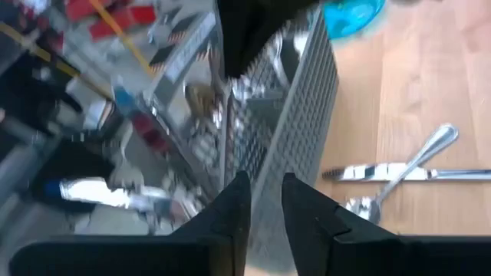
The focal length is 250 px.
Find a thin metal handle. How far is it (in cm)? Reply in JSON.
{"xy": [443, 136], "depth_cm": 27.4}
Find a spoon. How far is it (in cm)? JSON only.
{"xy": [364, 205], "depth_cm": 25.9}
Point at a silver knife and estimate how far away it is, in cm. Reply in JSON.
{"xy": [382, 172], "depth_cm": 28.2}
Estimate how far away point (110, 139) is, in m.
2.401
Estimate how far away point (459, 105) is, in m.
0.285
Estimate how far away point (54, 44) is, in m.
1.999
